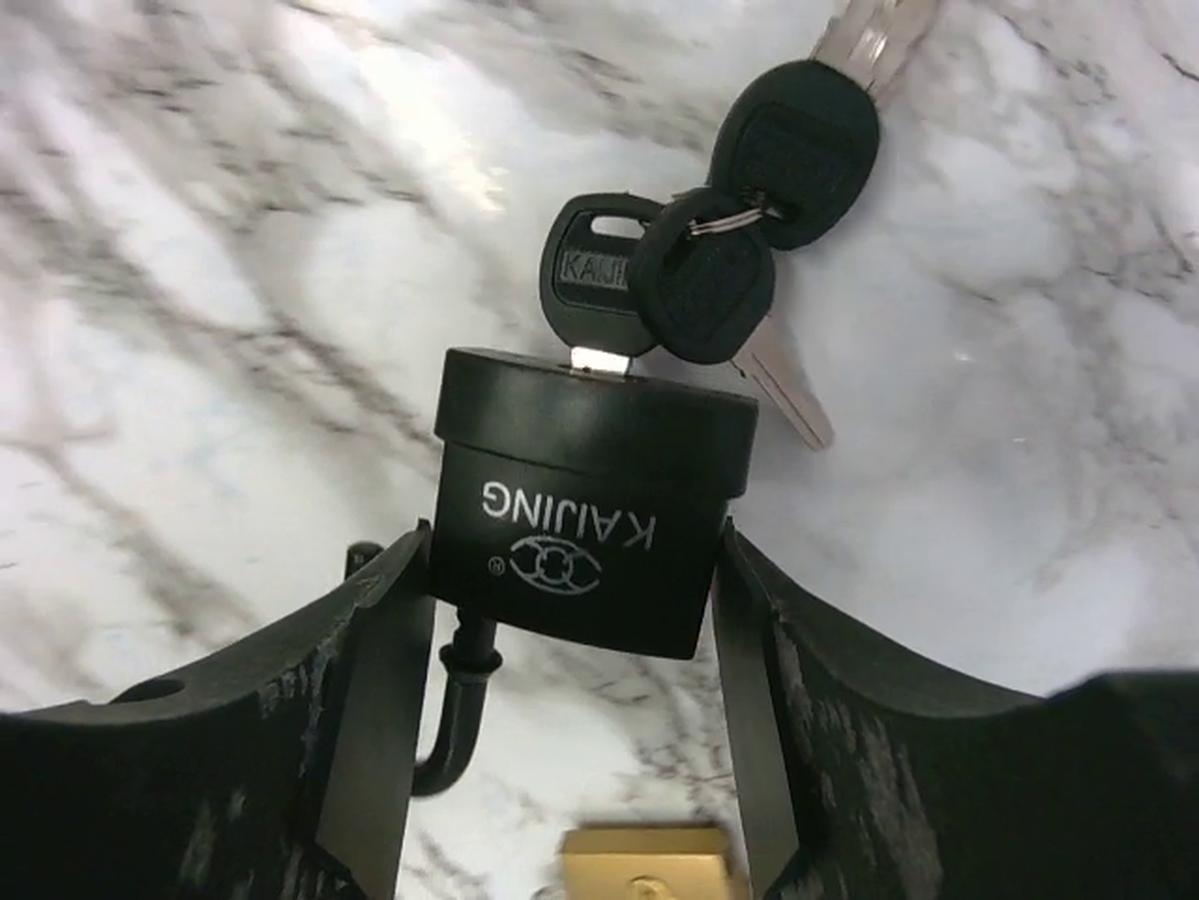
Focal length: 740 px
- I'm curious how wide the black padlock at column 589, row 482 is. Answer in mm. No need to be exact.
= 50
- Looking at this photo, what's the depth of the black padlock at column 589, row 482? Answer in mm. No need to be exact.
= 122
